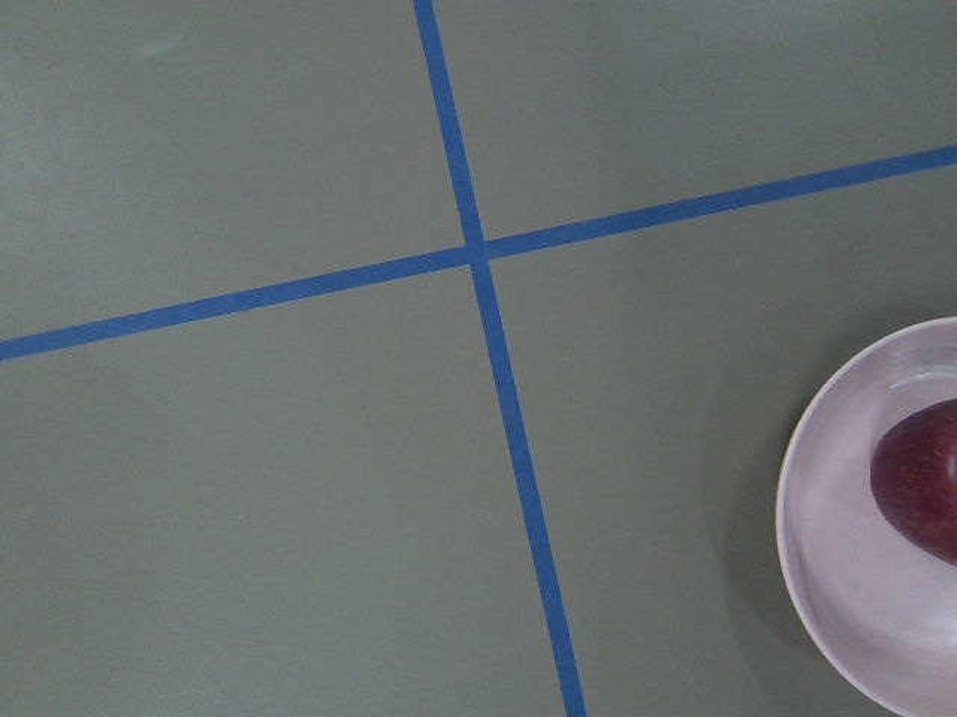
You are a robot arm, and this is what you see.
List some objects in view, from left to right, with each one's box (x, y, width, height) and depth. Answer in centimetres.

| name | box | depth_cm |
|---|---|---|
| pink bowl | [776, 318, 181, 399] | 34.7 |
| dark red fruit | [870, 399, 87, 166] | 30.6 |

